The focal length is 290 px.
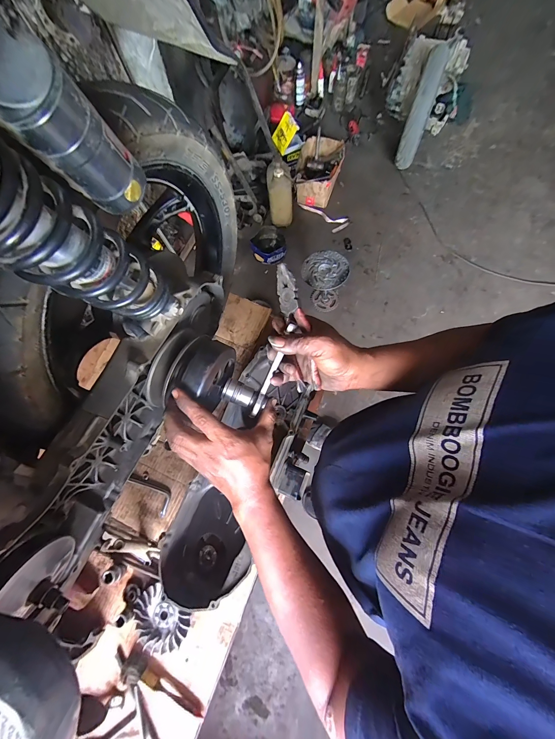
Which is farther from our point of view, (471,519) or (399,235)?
(399,235)

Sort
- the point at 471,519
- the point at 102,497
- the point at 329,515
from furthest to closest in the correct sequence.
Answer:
the point at 102,497, the point at 329,515, the point at 471,519

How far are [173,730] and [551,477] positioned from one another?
74.1 cm

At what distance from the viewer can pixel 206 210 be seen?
1.533 feet

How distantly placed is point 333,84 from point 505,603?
2719 millimetres

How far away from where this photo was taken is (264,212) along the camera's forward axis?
1648mm

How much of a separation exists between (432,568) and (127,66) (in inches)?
70.44

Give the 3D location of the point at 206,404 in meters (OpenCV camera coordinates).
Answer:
(-0.097, 0.048, 0.390)

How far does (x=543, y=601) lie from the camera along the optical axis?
0.15 metres

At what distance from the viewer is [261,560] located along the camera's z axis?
334mm

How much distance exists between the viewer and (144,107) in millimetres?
275

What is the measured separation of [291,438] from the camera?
50.7 centimetres

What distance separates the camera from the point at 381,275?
5.102 feet

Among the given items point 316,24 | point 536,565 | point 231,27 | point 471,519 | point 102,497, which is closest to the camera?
point 536,565

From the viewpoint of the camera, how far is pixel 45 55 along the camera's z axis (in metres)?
0.14

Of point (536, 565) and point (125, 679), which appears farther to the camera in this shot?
point (125, 679)

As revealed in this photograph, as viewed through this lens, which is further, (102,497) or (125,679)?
(125,679)

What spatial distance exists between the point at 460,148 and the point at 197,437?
2478 millimetres

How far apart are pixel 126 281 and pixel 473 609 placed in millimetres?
361

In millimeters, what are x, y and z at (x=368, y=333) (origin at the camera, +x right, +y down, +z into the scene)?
(453, -181, 1437)

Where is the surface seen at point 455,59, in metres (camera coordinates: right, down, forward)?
(0.961, -1.681, 1.556)

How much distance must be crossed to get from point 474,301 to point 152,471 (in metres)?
1.62

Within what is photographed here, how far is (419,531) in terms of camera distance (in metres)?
0.21
